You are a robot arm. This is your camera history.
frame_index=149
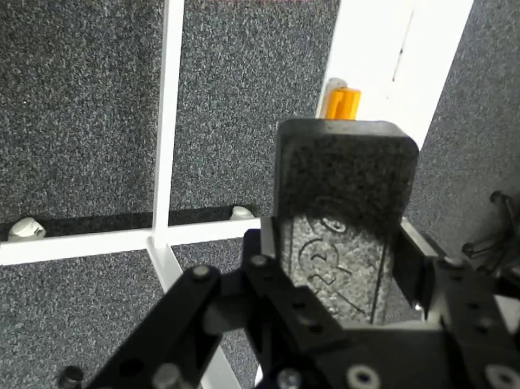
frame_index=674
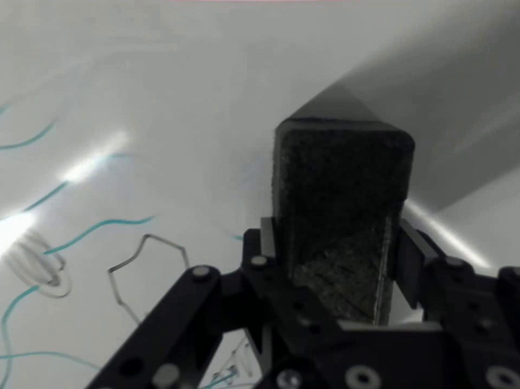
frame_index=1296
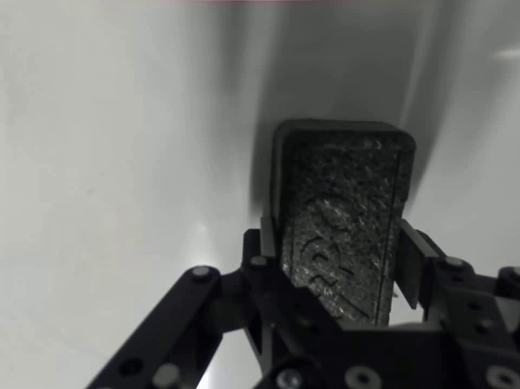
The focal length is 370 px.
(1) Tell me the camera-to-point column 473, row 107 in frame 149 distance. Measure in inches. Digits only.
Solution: 62.8
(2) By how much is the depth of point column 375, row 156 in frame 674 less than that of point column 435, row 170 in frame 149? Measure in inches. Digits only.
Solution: 60.2
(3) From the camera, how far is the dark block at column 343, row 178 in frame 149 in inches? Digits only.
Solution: 5.5
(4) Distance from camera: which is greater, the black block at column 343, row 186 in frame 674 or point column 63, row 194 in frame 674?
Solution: point column 63, row 194 in frame 674
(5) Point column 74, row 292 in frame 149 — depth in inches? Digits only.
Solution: 42.8
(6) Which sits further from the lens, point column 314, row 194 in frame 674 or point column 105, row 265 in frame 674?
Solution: point column 105, row 265 in frame 674
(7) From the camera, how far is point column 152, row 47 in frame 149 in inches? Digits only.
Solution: 35.6
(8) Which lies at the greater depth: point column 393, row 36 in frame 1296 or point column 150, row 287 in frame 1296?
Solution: point column 150, row 287 in frame 1296
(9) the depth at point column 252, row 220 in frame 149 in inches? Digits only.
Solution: 46.7
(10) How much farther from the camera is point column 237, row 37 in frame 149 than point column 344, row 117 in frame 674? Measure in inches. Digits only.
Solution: 32.9
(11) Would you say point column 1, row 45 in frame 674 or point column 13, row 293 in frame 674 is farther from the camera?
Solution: point column 13, row 293 in frame 674
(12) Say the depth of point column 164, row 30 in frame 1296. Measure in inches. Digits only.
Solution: 5.8
